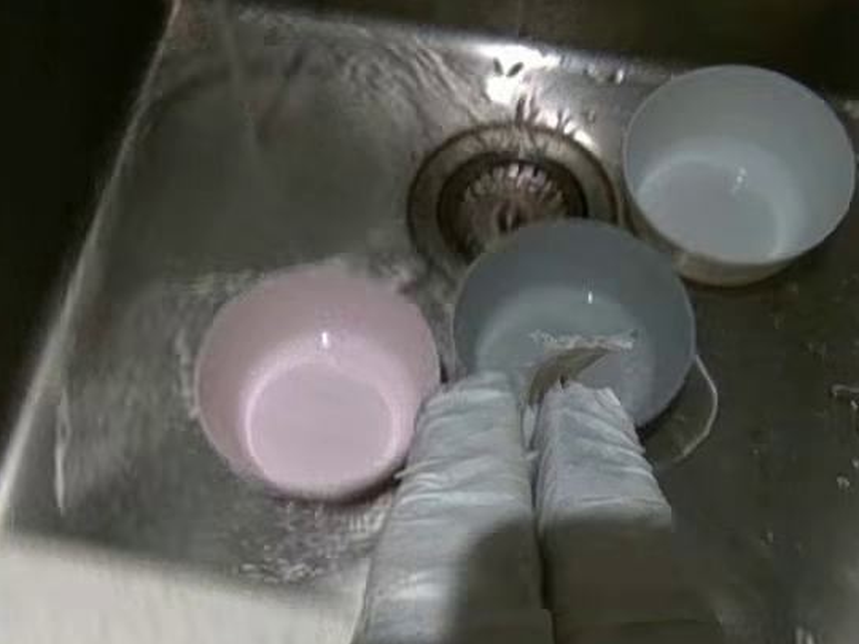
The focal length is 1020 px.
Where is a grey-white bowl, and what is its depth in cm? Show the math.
Location: (740, 170)
Edge pixels: (630, 200), (851, 140)
Size in pixels = sqrt((851 - 630)**2 + (200 - 140)**2) = 229 px
Actual size ~ 11.7 cm
Distance = focal length * actual size / size in pixels = 1020 * 11.7 / 229 = 52.1 cm
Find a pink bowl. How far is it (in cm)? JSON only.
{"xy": [315, 396], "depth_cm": 54.2}
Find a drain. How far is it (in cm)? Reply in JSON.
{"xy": [506, 194], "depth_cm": 58.1}
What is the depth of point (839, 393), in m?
0.525
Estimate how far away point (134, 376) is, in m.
0.548
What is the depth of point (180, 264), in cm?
57.2
